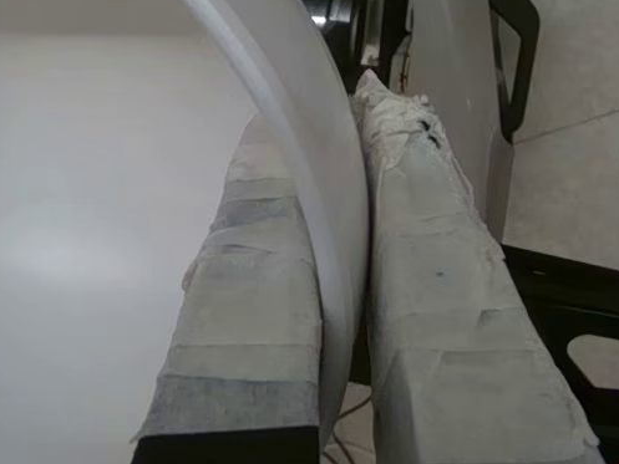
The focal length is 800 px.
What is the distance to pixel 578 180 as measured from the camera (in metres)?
1.23

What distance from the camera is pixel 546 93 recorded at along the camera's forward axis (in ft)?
3.84

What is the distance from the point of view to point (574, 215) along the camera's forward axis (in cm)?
126.0

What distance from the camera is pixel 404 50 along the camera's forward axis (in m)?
0.96

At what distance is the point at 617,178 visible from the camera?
1209 mm
